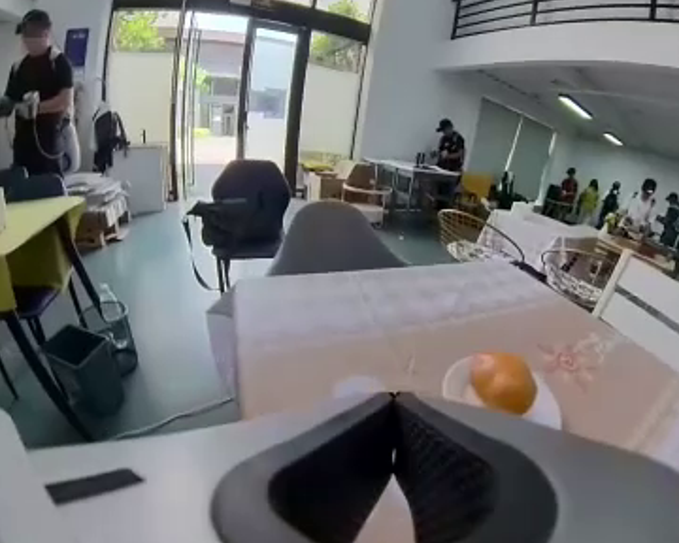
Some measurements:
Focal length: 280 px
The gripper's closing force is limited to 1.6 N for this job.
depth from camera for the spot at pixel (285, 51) Roughly 3.26 m.
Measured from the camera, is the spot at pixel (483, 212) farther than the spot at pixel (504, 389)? Yep.
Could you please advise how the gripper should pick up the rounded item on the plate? Please close the jaws slowly around its sides with a light grip, so it isn't squashed and the plate isn't knocked.
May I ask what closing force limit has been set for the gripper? The gripper's closing force limit is 1.6 N.
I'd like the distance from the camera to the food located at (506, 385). Roughly 0.25 m.
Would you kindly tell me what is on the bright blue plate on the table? The plate on the table is actually white rather than bright blue, and it holds a rounded, orange-brown item.
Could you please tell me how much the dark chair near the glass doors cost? I'm sorry, but the chair's price can't be determined from a photo.
